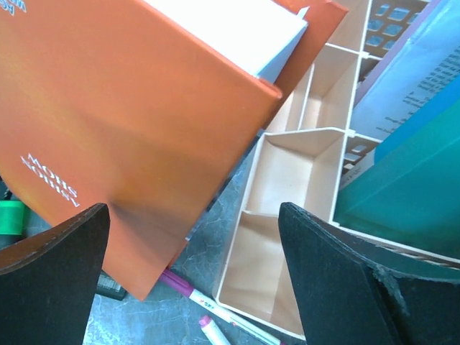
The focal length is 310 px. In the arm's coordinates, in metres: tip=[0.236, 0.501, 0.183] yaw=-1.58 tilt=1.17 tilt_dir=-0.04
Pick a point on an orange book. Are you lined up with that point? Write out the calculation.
Orange book: pixel (118, 116)
Spot straight below the gripper: (193, 208)
Gap right in the image ≈ -0.028 m
Gap up in the image ≈ 0.019 m
Image right, in the arm's axes = (cos(yaw), sin(yaw)) = (cos(-1.58), sin(-1.58)) = (-0.009, -1.000)
Image up, in the arm's axes = (-sin(yaw), cos(yaw)) = (1.000, -0.009)
Move = gap right × image right + gap up × image up = -0.028 × (-0.009, -1.000) + 0.019 × (1.000, -0.009) = (0.019, 0.028) m
New position = tip + move = (0.236, 0.501) + (0.019, 0.028) = (0.255, 0.529) m
Distance to move = √(0.019² + 0.028²) = 0.034 m
Lined up (within 0.02 m)? 0.034 ≥ 0.02, so no
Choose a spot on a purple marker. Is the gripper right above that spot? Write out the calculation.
Purple marker: pixel (169, 278)
Spot straight below the gripper: (193, 208)
Gap right in the image ≈ -0.010 m
Gap up in the image ≈ -0.039 m
Image right, in the arm's axes = (cos(yaw), sin(yaw)) = (cos(-1.58), sin(-1.58)) = (-0.009, -1.000)
Image up, in the arm's axes = (-sin(yaw), cos(yaw)) = (1.000, -0.009)
Move = gap right × image right + gap up × image up = -0.010 × (-0.009, -1.000) + (-0.039) × (1.000, -0.009) = (-0.039, 0.010) m
New position = tip + move = (0.236, 0.501) + (-0.039, 0.010) = (0.197, 0.511) m
Distance to move = √((-0.039)² + 0.010²) = 0.040 m
Lined up (within 0.02 m)? 0.040 ≥ 0.02, so no
